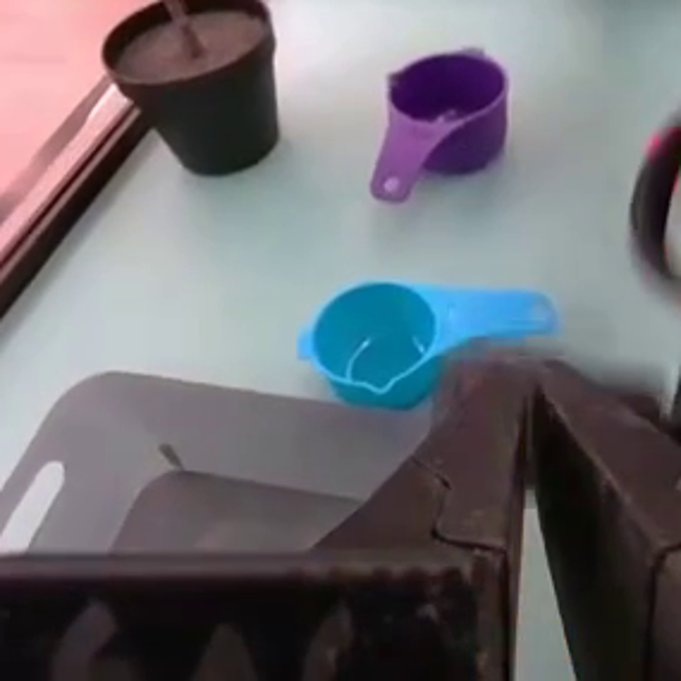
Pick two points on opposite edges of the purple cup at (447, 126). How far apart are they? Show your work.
Actual size ≈ 8.2 cm
Opposite edges: (388, 123), (505, 129)
Size in pixels = sqrt((505 - 388)^2 + (129 - 123)^2) = 117 px
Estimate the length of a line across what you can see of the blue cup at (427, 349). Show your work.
Actual size ≈ 6.0 cm
Opposite edges: (427, 287), (427, 397)
Size in pixels = 397 - 287 = 110 px
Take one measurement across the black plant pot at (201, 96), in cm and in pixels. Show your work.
Actual size ≈ 9.7 cm
Opposite edges: (136, 104), (274, 64)
Size in pixels = sqrt((274 - 136)^2 + (104 - 64)^2) = 144 px
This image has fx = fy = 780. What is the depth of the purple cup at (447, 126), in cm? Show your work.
Depth = focal length * actual size / size in pixels = 780 * 8.2 / 117 = 54.7 cm
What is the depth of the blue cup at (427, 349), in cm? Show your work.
Depth = focal length * actual size / size in pixels = 780 * 6.0 / 110 = 42.5 cm
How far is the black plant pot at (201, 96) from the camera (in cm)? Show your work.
Depth = focal length * actual size / size in pixels = 780 * 9.7 / 144 = 52.5 cm
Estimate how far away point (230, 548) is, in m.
0.38
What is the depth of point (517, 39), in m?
0.66
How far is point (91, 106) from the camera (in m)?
2.22
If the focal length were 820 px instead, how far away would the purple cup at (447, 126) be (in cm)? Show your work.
Depth = focal length * actual size / size in pixels = 820 * 8.2 / 117 = 57.5 cm
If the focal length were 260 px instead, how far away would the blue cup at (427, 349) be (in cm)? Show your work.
Depth = focal length * actual size / size in pixels = 260 * 6.0 / 110 = 14.2 cm
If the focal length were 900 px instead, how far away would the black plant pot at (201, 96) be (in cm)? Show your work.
Depth = focal length * actual size / size in pixels = 900 * 9.7 / 144 = 60.6 cm
